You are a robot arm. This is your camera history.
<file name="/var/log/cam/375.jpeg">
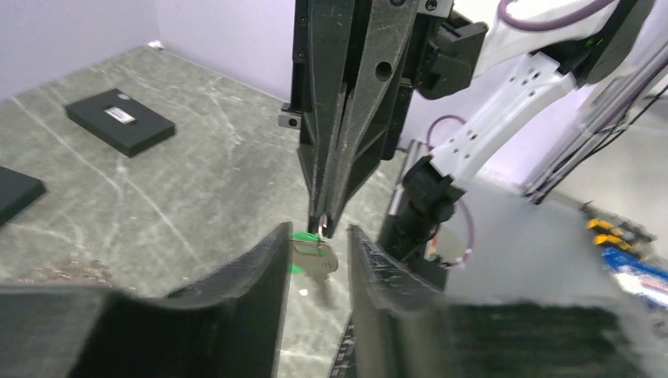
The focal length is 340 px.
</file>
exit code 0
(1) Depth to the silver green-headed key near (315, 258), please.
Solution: about 16 cm
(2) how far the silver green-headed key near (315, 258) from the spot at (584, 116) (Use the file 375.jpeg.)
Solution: about 73 cm
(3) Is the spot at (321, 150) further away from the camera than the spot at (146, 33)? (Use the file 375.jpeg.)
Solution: no
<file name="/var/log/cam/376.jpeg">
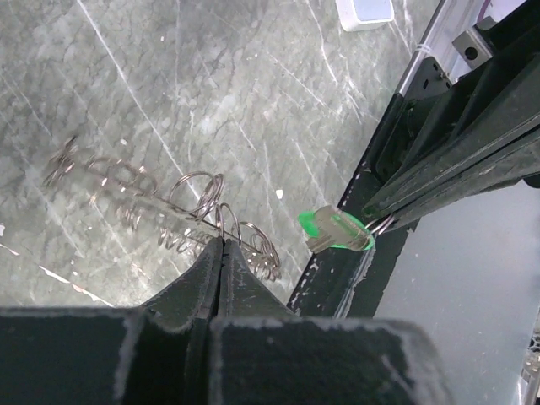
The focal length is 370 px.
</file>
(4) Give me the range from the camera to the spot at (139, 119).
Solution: about 30 cm
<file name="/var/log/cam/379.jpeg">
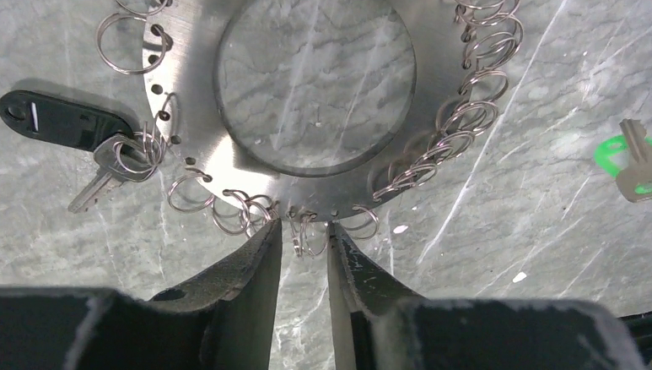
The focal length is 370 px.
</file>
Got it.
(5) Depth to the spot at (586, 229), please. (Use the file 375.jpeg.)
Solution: about 74 cm
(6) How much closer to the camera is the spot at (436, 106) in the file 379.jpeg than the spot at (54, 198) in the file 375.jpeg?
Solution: 32 cm
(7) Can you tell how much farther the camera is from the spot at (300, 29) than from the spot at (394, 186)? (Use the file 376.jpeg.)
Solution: about 26 cm
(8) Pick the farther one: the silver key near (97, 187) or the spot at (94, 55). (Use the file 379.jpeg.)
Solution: the silver key near (97, 187)
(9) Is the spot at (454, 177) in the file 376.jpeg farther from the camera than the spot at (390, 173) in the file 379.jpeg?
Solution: no
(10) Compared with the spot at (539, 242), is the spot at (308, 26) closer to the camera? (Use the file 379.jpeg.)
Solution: yes
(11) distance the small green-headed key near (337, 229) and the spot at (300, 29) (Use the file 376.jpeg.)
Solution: about 31 cm
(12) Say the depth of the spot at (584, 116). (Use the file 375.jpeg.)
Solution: about 66 cm
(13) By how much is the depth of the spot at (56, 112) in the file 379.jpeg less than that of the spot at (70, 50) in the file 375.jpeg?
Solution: 54 cm
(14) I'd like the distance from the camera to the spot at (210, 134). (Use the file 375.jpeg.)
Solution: about 67 cm
